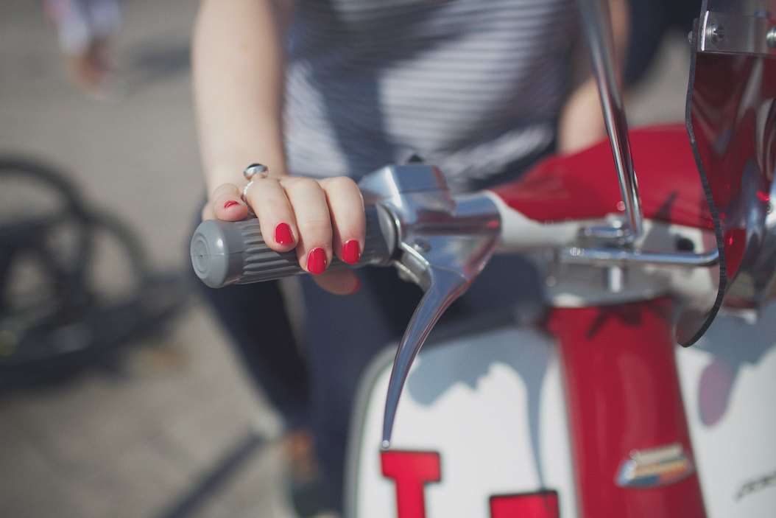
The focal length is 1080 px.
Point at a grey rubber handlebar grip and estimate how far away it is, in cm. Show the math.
Position in the image: (263, 262)
Opposite edges: (192, 258), (396, 238)
Span in the image = √((396 - 192)² + (258 - 238)²) = 205 px
Physical span ≈ 10.7 cm
Distance = focal length · physical span / span in the image = 1080 · 10.7 / 205 = 56.4 cm
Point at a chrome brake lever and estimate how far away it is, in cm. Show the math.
Position in the image: (429, 253)
Opposite edges: (387, 446), (439, 172)
Span in the image = √((439 - 387)² + (446 - 172)²) = 279 px
Physical span ≈ 16.1 cm
Distance = focal length · physical span / span in the image = 1080 · 16.1 / 279 = 62.3 cm
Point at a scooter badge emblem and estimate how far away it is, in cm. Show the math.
Position in the image: (655, 468)
Opposite edges: (617, 475), (690, 460)
Span in the image = √((690 - 617)² + (475 - 460)²) = 75 px
Physical span ≈ 4.6 cm
Distance = focal length · physical span / span in the image = 1080 · 4.6 / 75 = 66.2 cm
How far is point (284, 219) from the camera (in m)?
0.570
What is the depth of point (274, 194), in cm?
58.2
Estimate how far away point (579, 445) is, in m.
0.675
